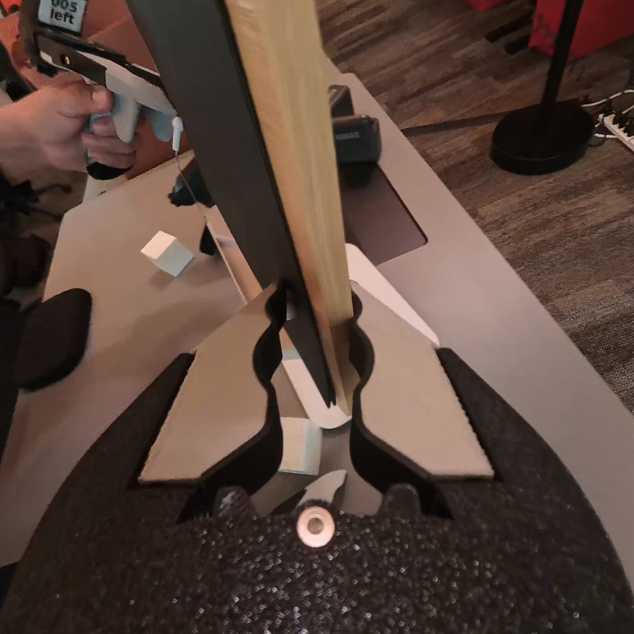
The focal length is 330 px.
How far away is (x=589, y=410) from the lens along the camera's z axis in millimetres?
303

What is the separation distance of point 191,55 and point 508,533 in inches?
6.19

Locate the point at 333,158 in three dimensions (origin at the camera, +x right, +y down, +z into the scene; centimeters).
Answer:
(0.4, -4.1, 8.5)

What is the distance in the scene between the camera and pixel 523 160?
4.461ft

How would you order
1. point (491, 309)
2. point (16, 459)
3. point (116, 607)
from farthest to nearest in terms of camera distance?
point (16, 459) > point (491, 309) > point (116, 607)

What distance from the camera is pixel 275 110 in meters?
0.077

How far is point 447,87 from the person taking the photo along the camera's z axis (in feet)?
6.134

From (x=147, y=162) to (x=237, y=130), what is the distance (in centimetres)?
84.8

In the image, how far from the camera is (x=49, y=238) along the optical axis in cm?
249.2

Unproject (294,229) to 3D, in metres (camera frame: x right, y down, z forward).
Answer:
(-0.007, -0.028, 0.102)

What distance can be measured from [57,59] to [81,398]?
43.2 centimetres

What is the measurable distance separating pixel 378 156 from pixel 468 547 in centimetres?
59.3

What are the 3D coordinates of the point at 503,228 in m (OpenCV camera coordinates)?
(0.757, -0.358, 1.318)

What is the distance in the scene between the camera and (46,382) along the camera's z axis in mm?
534

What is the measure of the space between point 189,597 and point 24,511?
0.581 metres

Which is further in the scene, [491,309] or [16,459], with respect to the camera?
[16,459]

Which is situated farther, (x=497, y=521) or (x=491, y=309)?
(x=491, y=309)

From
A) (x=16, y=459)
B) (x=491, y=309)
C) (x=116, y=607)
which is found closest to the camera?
(x=116, y=607)

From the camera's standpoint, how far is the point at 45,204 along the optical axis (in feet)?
9.180

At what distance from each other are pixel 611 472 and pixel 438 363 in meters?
0.311

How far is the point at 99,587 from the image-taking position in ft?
0.148

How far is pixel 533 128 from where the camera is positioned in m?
1.421
